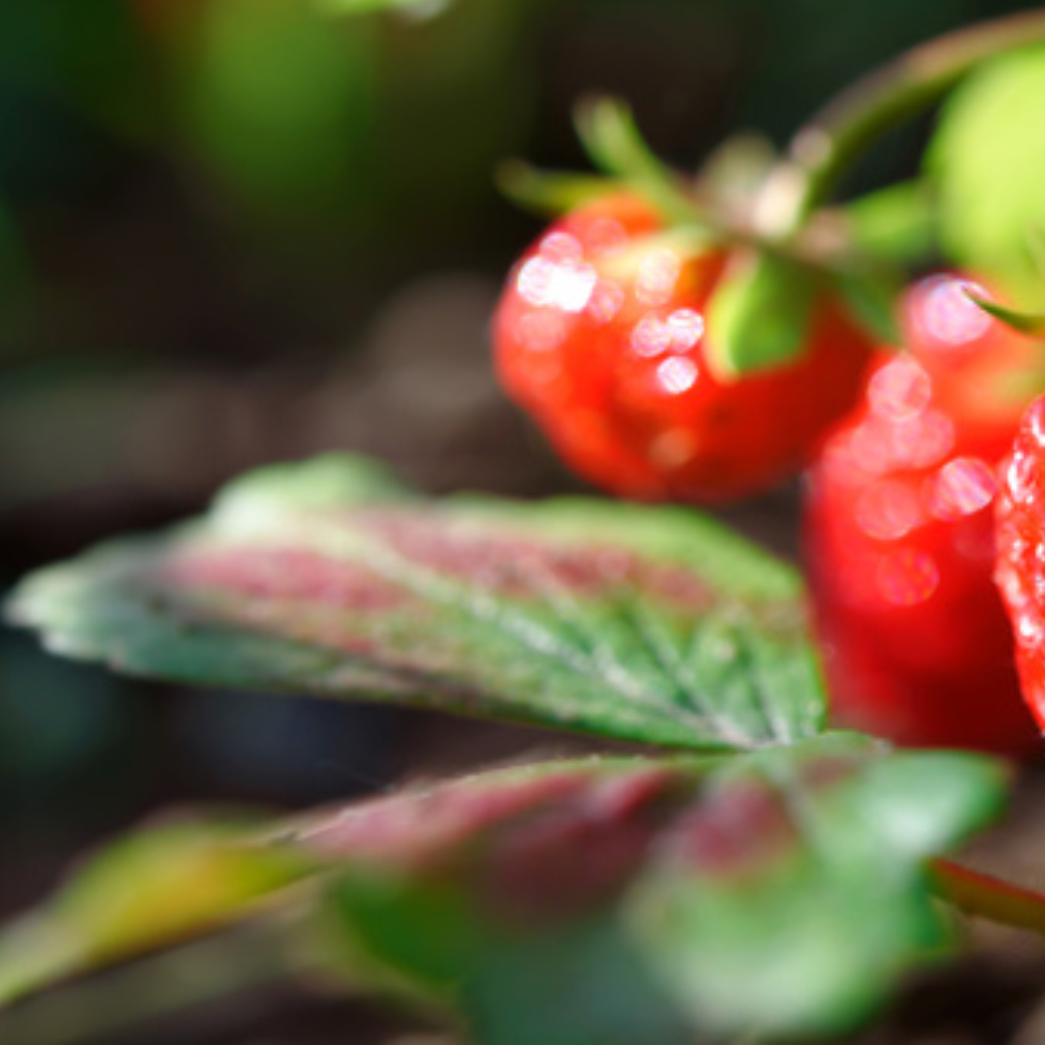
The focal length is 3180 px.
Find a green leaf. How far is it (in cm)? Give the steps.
Position in the image: (454, 606)
Edge pixels: (26, 581), (807, 643)
Apparent size = √((807 − 26)² + (643 − 581)²) = 783 px
Real size ≈ 4.5 cm
Distance = focal length × real size ÷ apparent size = 3180 × 4.5 ÷ 783 = 18.3 cm
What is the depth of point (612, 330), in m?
0.22
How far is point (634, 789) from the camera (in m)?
0.15
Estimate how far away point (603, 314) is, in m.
0.22
